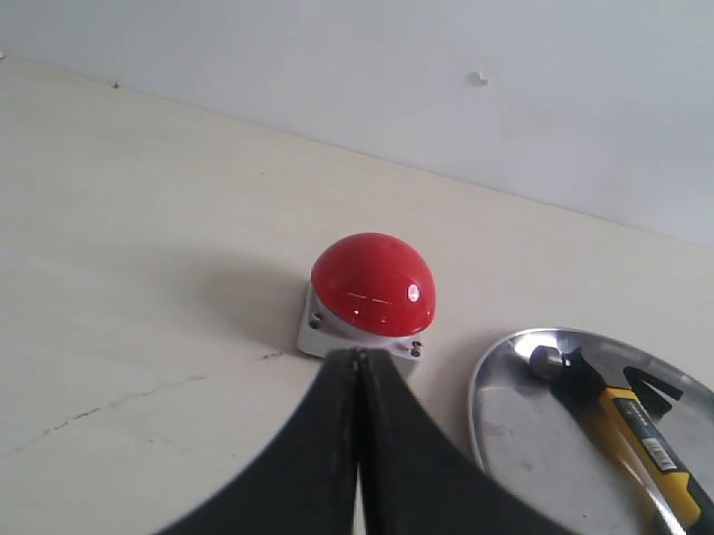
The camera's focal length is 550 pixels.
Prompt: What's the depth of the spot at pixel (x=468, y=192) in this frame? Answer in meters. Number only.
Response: 0.675

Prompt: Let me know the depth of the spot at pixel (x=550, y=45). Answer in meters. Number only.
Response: 0.595

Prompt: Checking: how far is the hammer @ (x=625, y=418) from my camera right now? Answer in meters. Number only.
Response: 0.372

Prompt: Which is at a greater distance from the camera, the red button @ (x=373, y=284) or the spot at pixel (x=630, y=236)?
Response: spot at pixel (x=630, y=236)

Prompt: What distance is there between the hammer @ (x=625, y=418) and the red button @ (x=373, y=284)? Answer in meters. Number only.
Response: 0.194

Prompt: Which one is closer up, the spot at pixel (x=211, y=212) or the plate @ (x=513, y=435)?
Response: plate @ (x=513, y=435)

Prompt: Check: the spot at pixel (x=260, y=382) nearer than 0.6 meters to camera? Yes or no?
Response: Yes

